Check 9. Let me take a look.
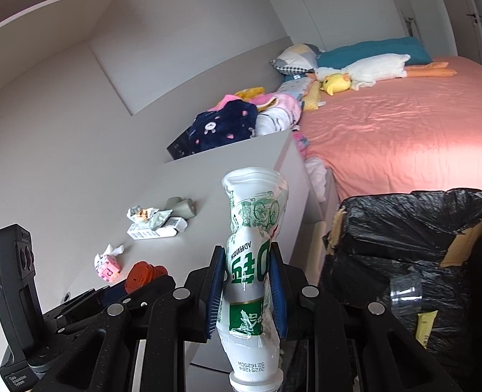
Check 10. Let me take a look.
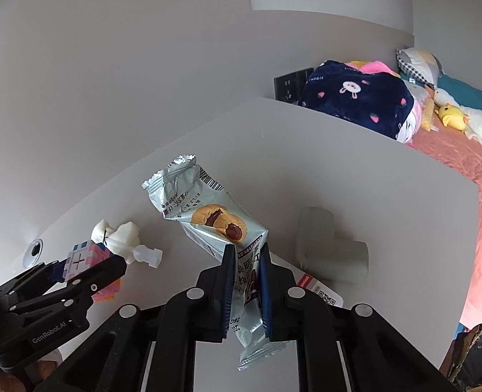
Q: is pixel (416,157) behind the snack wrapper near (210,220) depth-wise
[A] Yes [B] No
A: [A]
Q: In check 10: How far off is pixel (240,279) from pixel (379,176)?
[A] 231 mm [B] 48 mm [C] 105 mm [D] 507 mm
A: [A]
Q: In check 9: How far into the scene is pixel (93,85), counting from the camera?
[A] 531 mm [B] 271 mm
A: [A]
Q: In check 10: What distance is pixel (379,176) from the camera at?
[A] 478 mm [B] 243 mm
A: [B]
